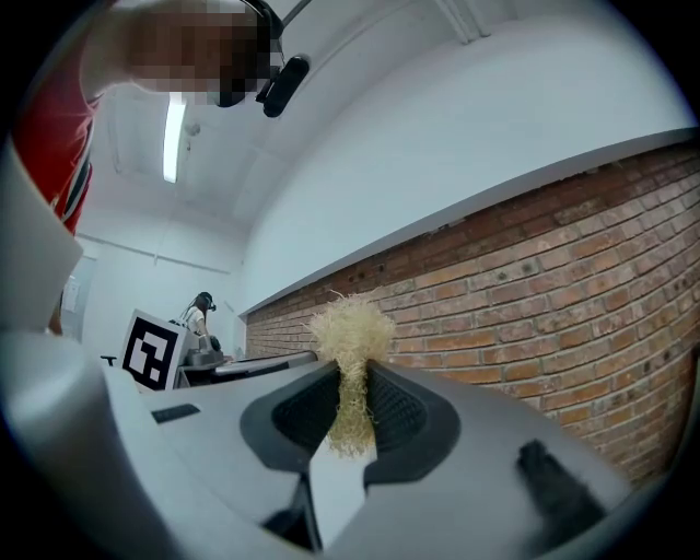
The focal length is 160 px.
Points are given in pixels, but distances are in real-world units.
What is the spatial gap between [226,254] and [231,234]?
1.360 feet

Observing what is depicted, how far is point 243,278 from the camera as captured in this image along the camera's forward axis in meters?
2.375

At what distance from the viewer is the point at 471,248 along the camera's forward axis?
0.511 meters

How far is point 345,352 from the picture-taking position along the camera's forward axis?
10.4 centimetres

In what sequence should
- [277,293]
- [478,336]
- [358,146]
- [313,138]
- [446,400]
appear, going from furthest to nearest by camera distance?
[313,138] > [277,293] > [358,146] > [478,336] > [446,400]

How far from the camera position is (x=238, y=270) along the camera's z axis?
2572 mm

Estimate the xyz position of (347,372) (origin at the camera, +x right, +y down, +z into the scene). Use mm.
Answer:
(-3, 61, 101)

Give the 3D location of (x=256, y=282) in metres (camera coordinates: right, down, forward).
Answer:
(-1.111, 0.033, 1.763)

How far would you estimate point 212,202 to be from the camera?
223.5cm

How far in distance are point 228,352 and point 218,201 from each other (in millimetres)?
2514

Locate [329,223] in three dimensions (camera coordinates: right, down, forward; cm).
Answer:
(-12.8, -32.3, 91.2)

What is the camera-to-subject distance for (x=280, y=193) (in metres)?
1.896

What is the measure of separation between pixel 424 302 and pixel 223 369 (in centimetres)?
62.3

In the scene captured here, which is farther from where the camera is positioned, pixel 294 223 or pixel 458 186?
pixel 294 223

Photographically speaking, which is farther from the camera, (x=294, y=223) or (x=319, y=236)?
(x=294, y=223)

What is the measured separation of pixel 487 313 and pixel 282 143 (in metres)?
2.480

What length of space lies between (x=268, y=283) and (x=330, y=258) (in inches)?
35.76

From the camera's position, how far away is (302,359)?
0.525ft

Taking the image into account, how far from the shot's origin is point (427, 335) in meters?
0.562

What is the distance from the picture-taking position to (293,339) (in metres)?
1.211

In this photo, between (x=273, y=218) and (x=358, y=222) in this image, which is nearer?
(x=358, y=222)

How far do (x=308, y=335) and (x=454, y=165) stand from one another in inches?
47.10

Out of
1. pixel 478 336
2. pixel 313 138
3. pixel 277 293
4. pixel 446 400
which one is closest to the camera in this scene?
pixel 446 400
